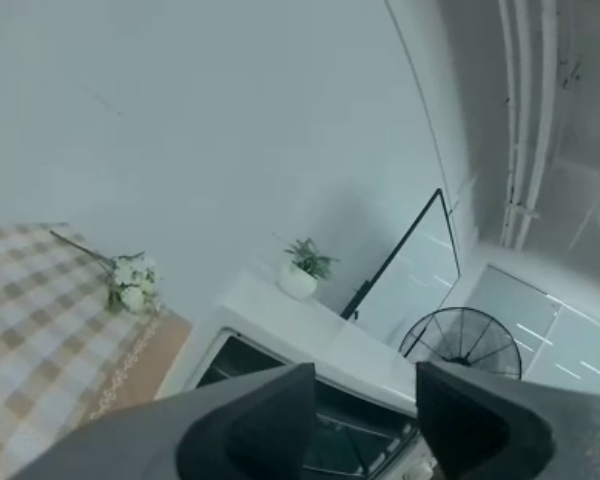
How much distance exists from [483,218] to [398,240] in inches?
75.35

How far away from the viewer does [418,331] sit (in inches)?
48.61

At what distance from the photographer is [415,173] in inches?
51.46

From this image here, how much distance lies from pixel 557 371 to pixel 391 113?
10.086 ft

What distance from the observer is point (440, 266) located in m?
1.329

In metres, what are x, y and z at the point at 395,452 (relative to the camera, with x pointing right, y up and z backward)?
(0.127, -0.335, -0.262)

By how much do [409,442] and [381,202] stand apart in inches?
45.63

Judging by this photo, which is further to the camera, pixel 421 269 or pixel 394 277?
pixel 421 269

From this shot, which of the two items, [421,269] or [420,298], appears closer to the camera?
[421,269]

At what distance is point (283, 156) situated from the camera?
0.865 metres

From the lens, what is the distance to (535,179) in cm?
129.5

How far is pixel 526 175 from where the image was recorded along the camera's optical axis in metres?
1.376

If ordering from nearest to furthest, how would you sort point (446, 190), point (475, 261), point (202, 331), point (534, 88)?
1. point (202, 331)
2. point (534, 88)
3. point (446, 190)
4. point (475, 261)

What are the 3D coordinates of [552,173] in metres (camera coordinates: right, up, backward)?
(2.810, 0.839, -1.632)

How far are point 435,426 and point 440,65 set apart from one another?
1671 millimetres

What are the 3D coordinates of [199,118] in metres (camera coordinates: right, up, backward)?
(-0.318, 0.365, -0.681)

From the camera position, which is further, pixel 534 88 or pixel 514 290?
pixel 514 290

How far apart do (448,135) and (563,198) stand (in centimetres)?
215.1

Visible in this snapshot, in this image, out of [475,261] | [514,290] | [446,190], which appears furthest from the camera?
[475,261]

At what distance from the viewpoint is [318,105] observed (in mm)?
845

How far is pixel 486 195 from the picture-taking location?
7.153 ft

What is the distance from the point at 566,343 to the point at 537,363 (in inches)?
16.81

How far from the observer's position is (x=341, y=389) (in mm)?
219
